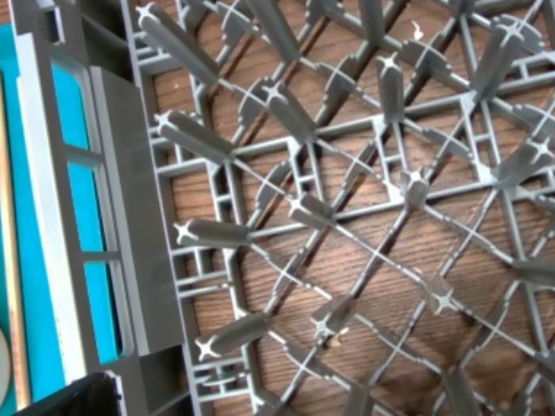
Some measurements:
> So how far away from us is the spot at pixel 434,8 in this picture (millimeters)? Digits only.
287
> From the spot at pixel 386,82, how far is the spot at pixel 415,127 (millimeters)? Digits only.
66
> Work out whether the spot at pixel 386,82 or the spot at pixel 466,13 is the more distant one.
spot at pixel 466,13
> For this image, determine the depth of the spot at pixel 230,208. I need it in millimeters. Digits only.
307
